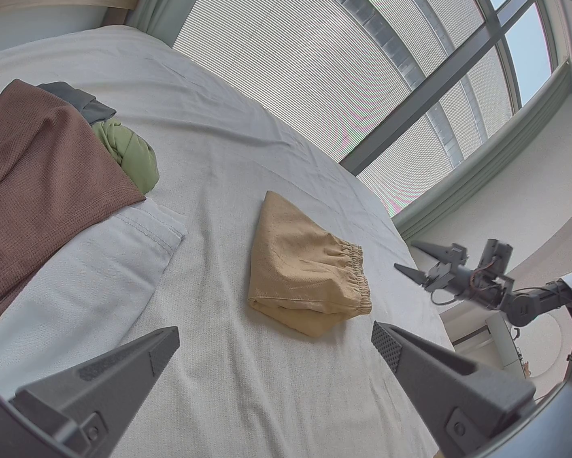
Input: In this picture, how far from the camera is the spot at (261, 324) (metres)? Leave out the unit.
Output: 0.266
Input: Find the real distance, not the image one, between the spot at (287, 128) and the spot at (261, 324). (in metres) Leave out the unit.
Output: 0.982
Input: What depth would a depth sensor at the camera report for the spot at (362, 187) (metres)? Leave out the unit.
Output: 1.389
